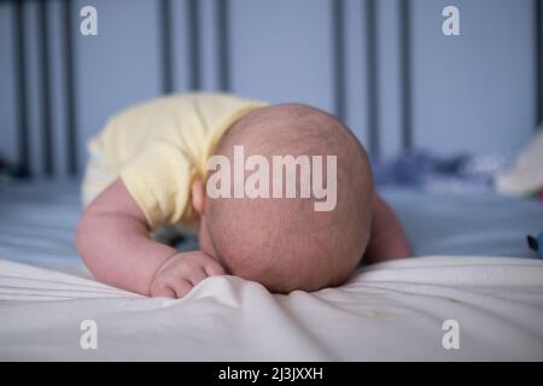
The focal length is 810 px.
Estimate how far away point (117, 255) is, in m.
0.60
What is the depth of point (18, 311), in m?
0.52
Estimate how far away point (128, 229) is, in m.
0.63
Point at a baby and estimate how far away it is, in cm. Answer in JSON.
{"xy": [228, 224], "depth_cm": 57.2}
